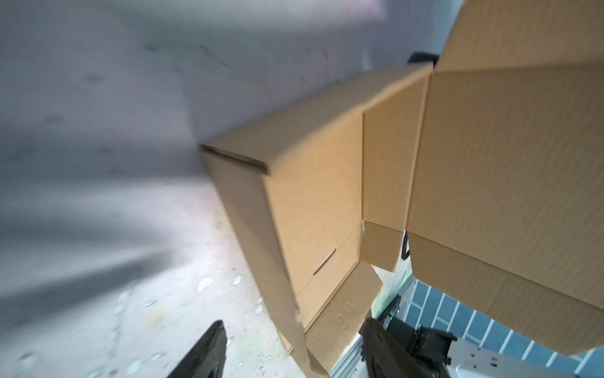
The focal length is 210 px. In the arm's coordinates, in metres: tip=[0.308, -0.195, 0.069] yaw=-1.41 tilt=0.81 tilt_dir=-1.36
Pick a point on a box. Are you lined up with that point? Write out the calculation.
Box: at (458, 152)
Spot straight below the gripper: (223, 266)
Gap right in the image ≈ 0.139 m
Gap up in the image ≈ 0.057 m
Image right, in the arm's axes = (cos(yaw), sin(yaw)) = (cos(-1.41), sin(-1.41)) = (0.160, -0.987)
Image up, in the arm's axes = (-sin(yaw), cos(yaw)) = (0.987, 0.160)
Move = gap right · image right + gap up · image up = 0.139 · (0.160, -0.987) + 0.057 · (0.987, 0.160) = (0.078, -0.128) m
Goal = tip + move = (0.308, -0.195) + (0.078, -0.128) = (0.386, -0.323) m
Length of the move = √(0.078² + (-0.128)²) = 0.150 m
Lined up (within 0.02 m)? 0.150 ≥ 0.02, so no
